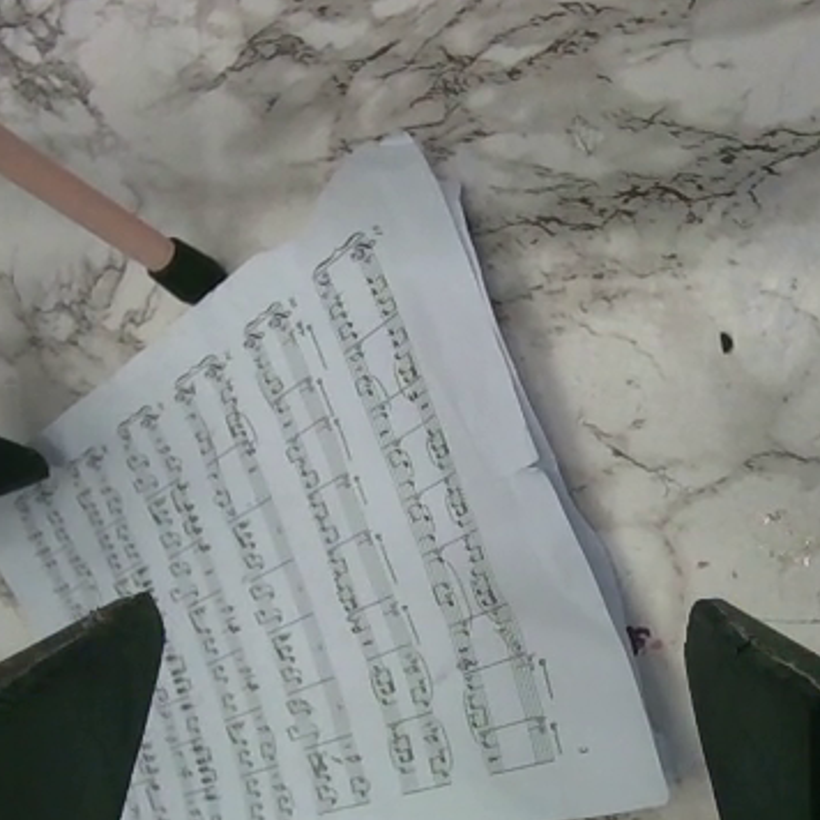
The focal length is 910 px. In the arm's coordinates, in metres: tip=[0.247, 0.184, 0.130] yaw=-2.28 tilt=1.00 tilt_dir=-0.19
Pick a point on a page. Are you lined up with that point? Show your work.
Page: at (397, 669)
Going straight down, the gripper lands at: (700, 553)
Gap right in the picture ≈ -0.106 m
Gap up in the picture ≈ -0.045 m
Picture right, in the arm's axes = (cos(yaw), sin(yaw)) = (cos(-2.28), sin(-2.28)) = (-0.651, -0.759)
Picture up, in the arm's axes = (-sin(yaw), cos(yaw)) = (0.759, -0.651)
Move = gap right * picture right + gap up * picture up = -0.106 * (-0.651, -0.759) + (-0.045) * (0.759, -0.651) = (0.035, 0.110) m
Target = tip + move = (0.247, 0.184) + (0.035, 0.110) = (0.282, 0.294) m
Length of the move = sqrt(0.035^2 + 0.110^2) = 0.115 m
Lined up (within 0.02 m)? 0.115 >= 0.02, so no
